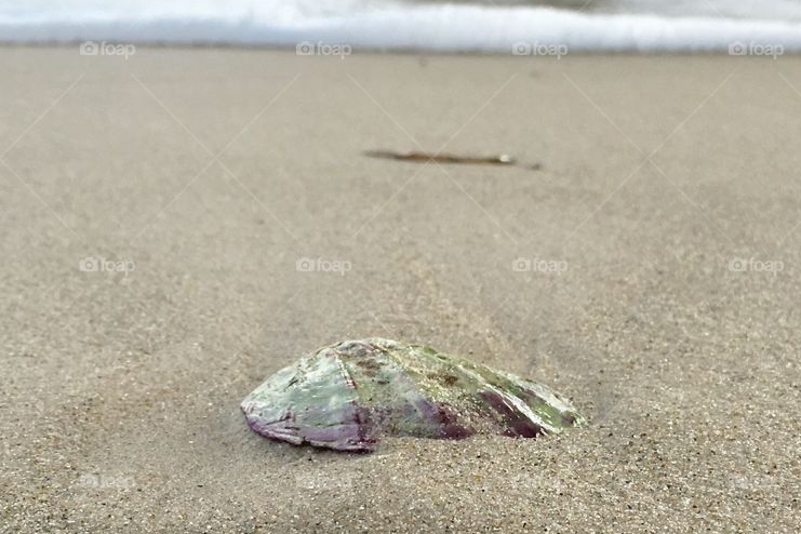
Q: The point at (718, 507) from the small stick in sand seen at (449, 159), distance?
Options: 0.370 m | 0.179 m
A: 0.370 m
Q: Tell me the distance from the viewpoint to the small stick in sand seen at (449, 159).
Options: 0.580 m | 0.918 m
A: 0.918 m
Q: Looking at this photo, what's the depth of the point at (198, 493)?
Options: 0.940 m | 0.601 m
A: 0.601 m
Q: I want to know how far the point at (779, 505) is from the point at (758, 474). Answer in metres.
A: 0.018 m
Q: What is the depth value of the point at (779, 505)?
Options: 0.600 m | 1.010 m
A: 0.600 m
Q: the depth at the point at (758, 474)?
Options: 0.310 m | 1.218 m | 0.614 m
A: 0.614 m
